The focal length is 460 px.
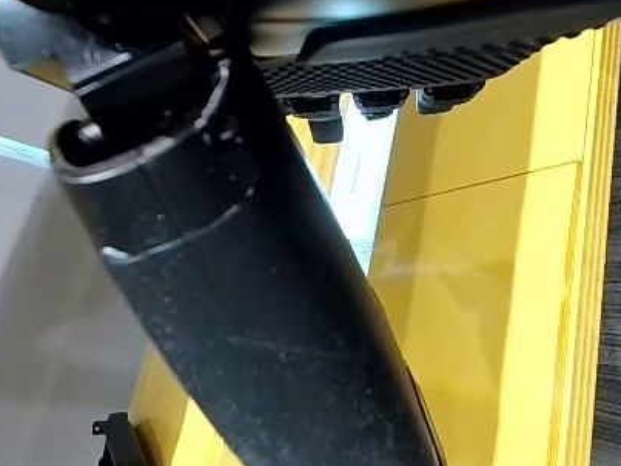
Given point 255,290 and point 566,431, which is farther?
point 566,431

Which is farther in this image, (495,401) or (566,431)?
(495,401)

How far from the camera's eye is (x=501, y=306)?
24.14 inches

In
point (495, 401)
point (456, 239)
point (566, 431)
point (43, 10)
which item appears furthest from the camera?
point (456, 239)

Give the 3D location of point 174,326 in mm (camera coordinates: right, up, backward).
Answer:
(-20, -14, -70)

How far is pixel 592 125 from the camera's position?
0.569 m

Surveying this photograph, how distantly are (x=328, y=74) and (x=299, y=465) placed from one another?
0.069 meters

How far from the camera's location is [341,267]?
2.99 inches

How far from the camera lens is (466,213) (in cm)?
71.9

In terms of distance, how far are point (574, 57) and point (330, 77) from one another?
668 mm

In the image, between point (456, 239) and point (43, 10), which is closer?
point (43, 10)

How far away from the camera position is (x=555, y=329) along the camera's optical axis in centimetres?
53.6

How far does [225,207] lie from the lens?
0.064 m

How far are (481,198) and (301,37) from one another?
688 mm

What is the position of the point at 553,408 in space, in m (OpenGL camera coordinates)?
(0.269, -0.193, -0.514)

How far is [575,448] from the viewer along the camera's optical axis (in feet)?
1.636

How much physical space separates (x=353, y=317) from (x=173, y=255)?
3.0 cm

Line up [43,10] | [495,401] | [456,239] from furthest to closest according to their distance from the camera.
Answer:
[456,239] > [495,401] > [43,10]

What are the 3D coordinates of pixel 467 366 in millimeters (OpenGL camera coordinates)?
(216, -182, -641)

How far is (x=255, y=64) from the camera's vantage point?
6.5cm

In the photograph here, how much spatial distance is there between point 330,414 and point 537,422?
54.9 centimetres

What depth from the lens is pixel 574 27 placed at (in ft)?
0.211

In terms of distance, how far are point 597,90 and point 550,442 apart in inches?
16.89
